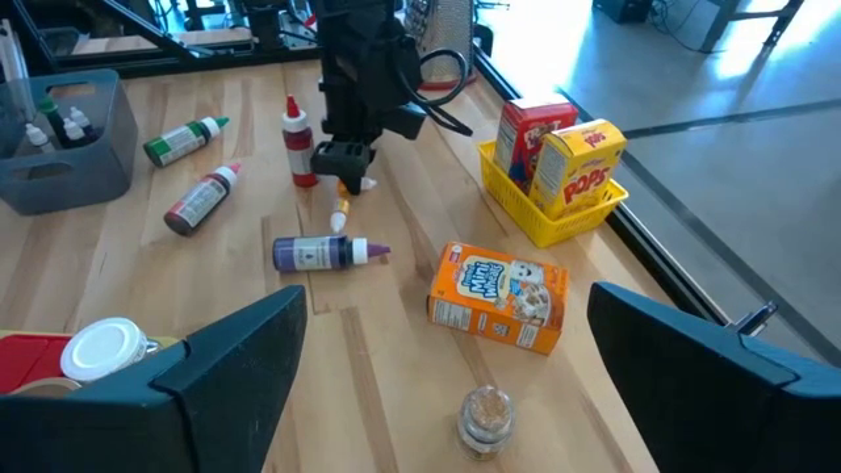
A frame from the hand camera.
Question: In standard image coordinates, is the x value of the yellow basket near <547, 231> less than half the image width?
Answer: No.

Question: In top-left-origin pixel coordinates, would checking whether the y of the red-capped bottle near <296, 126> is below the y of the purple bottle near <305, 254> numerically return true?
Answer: Yes.

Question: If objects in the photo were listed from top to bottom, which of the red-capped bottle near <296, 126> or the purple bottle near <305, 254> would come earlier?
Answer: The red-capped bottle.

